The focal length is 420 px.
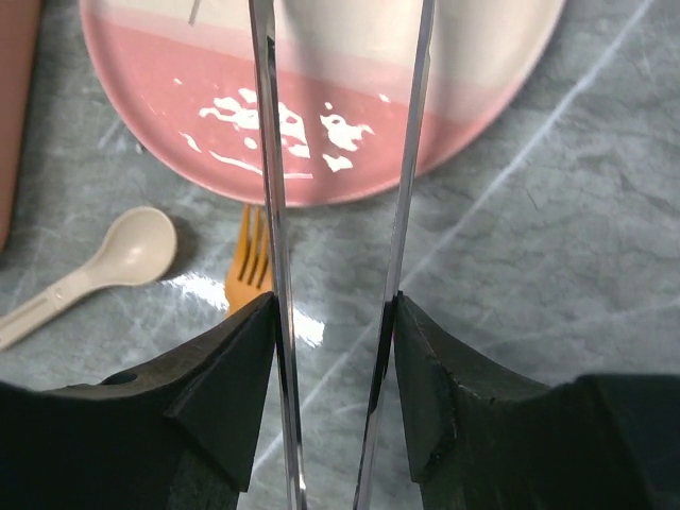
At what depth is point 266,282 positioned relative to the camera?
7.38 inches

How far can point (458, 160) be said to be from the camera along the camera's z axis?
0.172 meters

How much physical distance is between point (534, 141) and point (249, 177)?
0.390 feet

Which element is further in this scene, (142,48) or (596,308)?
(142,48)

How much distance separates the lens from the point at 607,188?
0.161 m

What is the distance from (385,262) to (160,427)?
0.127 metres

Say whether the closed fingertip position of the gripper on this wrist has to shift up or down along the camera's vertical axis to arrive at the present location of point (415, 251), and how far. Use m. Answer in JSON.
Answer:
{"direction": "up", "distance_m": 0.019}

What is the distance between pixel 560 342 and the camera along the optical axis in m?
0.166

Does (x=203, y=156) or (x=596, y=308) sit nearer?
(x=596, y=308)

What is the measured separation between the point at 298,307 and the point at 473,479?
5.25 inches

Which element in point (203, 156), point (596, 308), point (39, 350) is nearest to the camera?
point (596, 308)

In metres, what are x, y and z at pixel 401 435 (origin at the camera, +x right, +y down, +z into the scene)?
(0.023, 0.079, 0.180)

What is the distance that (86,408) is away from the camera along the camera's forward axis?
1.76 inches

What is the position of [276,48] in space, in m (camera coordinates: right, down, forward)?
(-0.031, -0.088, 0.179)

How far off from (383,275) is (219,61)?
0.119 m

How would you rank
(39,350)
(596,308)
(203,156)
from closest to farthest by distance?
(596,308) → (203,156) → (39,350)

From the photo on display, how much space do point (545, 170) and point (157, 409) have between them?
160 millimetres

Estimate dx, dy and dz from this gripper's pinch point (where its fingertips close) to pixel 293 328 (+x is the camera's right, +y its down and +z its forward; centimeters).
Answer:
(-1.8, 1.4, 3.0)

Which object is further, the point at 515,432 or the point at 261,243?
the point at 261,243

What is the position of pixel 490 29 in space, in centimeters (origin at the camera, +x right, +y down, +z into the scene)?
(5.5, -8.6, 16.0)

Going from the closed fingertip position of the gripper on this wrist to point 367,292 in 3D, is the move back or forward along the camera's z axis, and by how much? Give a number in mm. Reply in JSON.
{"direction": "forward", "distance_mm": 32}

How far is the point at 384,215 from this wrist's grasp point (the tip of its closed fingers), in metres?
0.050

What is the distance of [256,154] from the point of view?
0.182 m

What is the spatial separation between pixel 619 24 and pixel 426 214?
103 millimetres

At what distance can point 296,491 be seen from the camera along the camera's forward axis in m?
0.180

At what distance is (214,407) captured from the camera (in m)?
0.084

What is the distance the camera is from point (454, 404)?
0.206 feet
